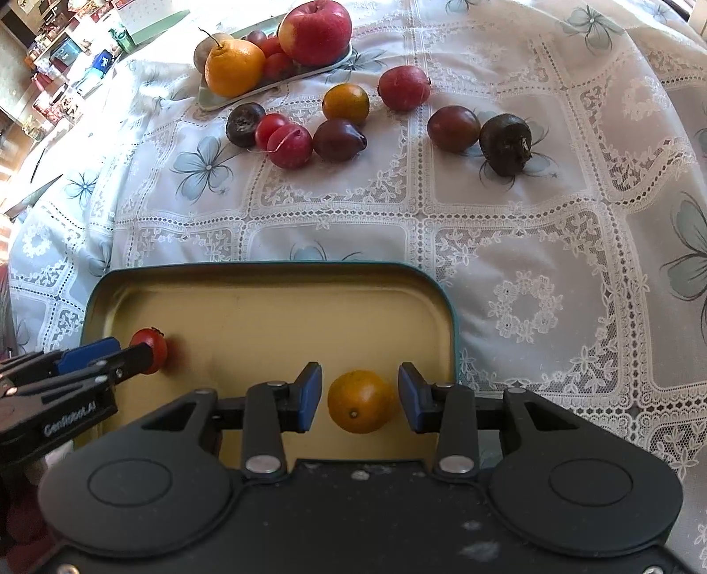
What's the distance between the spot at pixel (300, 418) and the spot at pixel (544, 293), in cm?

approx 16 centimeters

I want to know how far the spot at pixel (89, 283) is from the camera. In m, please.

I'd say 0.28 meters.

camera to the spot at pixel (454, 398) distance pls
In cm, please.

Depth: 9 centimeters.

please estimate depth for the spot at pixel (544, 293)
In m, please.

It's 0.18 meters away.

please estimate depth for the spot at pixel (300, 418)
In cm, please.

It's roughly 9 centimeters from the lens.

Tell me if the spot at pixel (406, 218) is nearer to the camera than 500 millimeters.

Yes.

